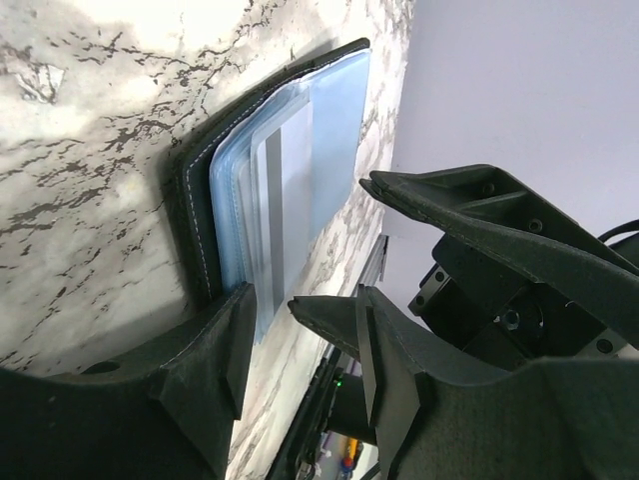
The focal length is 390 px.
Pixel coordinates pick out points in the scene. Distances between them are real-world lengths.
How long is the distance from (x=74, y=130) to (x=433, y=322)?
0.670 ft

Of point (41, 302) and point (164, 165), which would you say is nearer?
point (41, 302)

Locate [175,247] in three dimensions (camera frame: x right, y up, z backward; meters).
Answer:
(-0.045, -0.001, -0.120)

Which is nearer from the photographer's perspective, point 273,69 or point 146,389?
point 146,389

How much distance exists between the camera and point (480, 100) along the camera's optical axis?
516 mm

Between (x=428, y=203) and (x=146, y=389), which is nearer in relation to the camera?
(x=146, y=389)

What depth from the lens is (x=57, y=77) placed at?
7.3cm

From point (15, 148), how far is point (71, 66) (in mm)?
19

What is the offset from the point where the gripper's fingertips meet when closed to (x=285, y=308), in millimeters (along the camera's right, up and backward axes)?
(-16, -19, -87)

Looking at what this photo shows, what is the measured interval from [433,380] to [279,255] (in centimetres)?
11.7

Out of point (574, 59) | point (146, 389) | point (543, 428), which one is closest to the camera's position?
point (543, 428)

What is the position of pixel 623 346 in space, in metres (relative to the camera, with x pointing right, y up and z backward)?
(0.126, -0.042, -0.162)

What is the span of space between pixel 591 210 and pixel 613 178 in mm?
49

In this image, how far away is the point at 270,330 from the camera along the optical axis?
21.8 centimetres

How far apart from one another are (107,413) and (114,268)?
53 millimetres

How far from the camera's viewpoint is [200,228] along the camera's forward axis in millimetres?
117

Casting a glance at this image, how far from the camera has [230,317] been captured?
0.12 metres

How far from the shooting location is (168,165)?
0.354 feet

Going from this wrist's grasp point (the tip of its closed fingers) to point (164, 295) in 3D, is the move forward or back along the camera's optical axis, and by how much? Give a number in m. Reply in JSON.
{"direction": "back", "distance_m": 0.030}

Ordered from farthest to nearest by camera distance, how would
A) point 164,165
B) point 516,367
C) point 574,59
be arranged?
point 574,59
point 516,367
point 164,165

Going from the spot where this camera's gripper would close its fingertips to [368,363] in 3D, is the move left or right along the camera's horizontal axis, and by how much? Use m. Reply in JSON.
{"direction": "right", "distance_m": 0.021}

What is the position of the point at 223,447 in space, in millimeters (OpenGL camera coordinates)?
(-28, -57, -110)

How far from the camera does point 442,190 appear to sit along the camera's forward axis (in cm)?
19.0

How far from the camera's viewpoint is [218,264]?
0.13 m

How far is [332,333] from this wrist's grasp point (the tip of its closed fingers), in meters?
0.05

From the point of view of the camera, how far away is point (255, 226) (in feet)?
0.46

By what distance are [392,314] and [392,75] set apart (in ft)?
1.23
